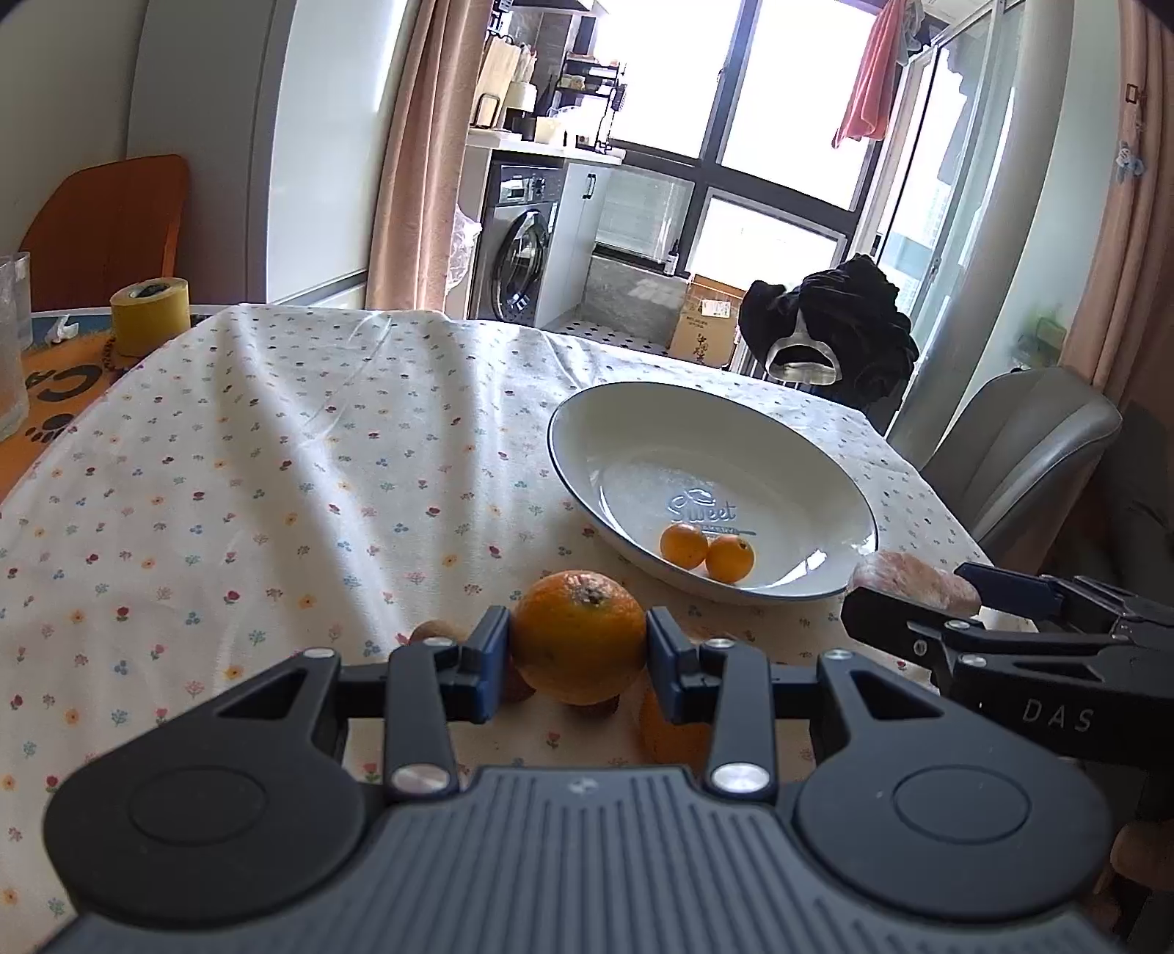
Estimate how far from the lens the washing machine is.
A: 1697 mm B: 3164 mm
A
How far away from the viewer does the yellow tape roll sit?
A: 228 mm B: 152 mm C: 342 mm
C
